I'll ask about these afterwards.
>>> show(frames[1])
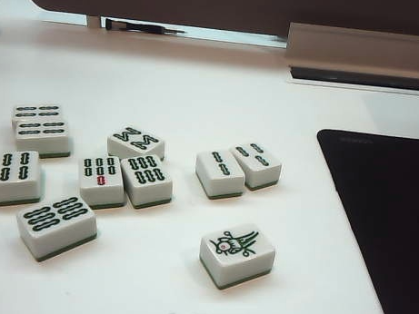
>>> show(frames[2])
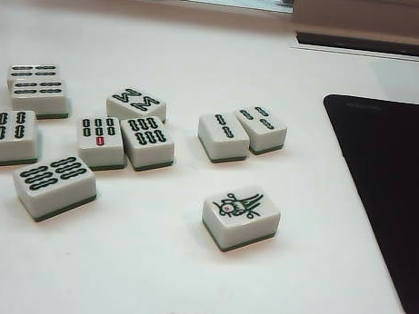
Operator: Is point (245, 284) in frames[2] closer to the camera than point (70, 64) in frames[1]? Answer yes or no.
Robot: Yes.
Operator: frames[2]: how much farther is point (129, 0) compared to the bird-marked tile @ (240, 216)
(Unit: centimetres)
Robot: 40.6
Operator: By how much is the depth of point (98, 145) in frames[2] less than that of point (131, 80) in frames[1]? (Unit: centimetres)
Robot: 24.0
